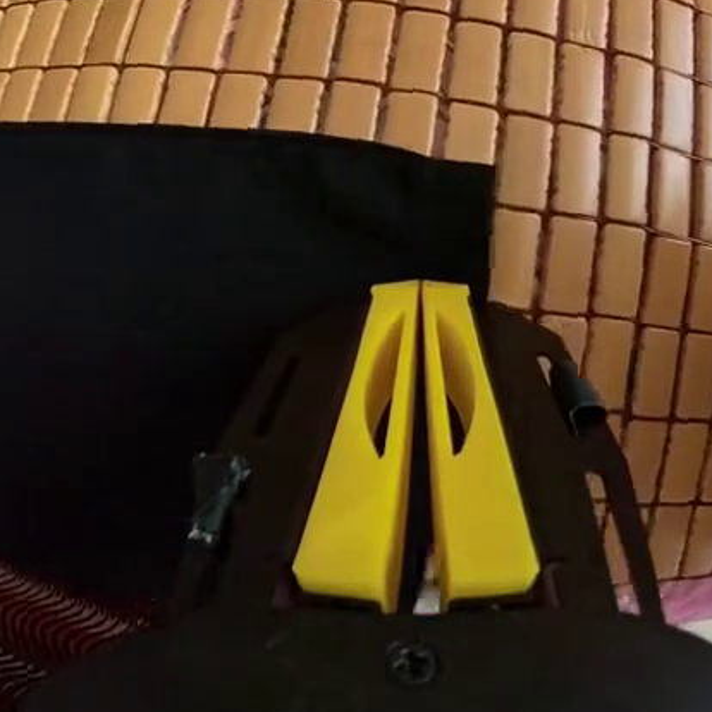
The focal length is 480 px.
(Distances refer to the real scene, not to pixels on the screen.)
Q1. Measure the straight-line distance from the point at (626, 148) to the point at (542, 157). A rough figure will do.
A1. ~4 centimetres

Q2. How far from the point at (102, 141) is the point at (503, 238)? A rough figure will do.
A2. ~16 centimetres

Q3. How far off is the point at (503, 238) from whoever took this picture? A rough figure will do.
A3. ~16 centimetres

